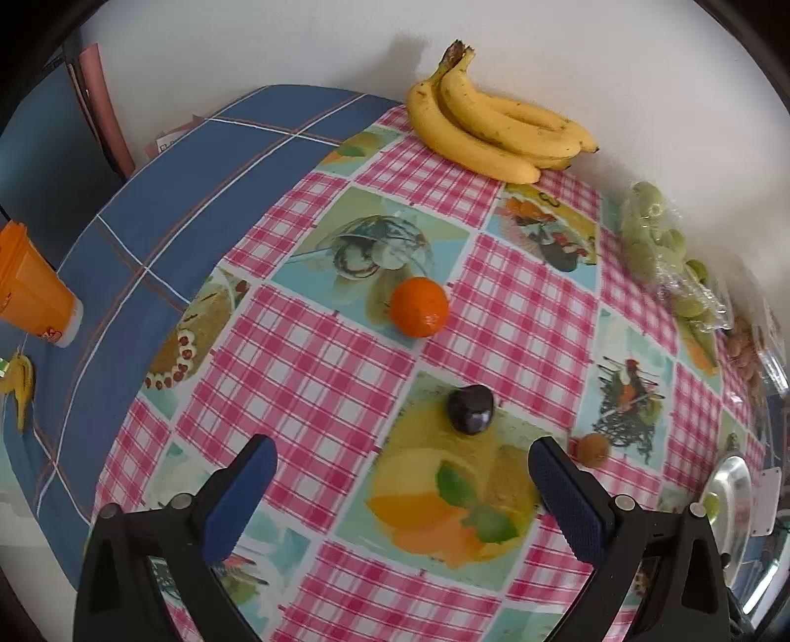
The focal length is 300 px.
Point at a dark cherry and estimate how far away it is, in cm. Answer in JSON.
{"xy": [470, 409], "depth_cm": 16.5}
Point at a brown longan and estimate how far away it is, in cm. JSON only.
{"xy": [594, 448], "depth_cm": 16.6}
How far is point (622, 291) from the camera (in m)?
0.242
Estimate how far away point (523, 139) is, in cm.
23.2
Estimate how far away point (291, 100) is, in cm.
32.5
